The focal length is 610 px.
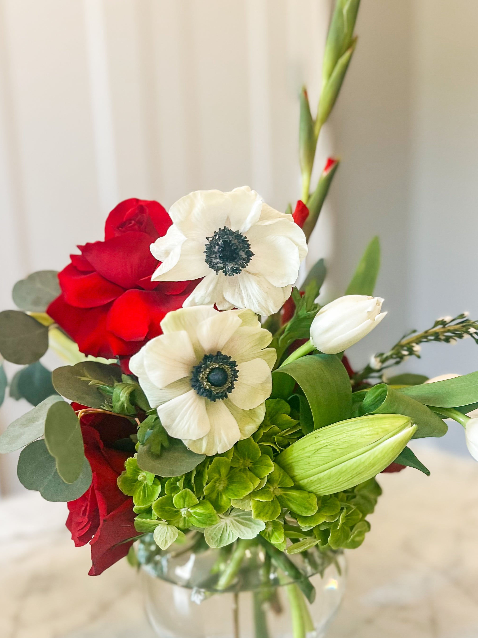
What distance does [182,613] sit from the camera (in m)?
0.53

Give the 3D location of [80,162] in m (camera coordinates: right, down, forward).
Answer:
(-0.39, -0.38, 1.53)

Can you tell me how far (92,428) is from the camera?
17.1 inches

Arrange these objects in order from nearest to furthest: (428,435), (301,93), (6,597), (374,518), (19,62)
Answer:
(428,435), (301,93), (6,597), (374,518), (19,62)

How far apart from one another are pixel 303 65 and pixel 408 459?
1.65m

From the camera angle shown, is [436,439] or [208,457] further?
[436,439]

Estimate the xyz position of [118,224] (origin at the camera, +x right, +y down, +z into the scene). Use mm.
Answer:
(-90, -70, 460)

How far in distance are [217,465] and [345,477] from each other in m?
0.09

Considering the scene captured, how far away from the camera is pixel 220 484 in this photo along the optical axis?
41cm

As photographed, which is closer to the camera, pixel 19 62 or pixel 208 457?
pixel 208 457

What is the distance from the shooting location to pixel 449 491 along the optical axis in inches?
35.6

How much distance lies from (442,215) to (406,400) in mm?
1649

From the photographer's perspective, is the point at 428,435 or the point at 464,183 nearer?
the point at 428,435

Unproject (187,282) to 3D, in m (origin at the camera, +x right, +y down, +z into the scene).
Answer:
(-0.04, -0.03, 0.43)

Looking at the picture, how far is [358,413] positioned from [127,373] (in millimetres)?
169

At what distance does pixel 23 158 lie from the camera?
1446 mm

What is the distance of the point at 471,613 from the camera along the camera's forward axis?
63 cm

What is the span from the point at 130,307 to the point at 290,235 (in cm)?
12

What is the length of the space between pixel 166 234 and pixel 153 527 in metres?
0.21

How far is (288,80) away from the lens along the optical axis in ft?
6.06

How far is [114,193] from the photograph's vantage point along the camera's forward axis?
159 centimetres

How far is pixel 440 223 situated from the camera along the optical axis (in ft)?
6.34

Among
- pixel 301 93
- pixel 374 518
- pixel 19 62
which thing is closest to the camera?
pixel 301 93
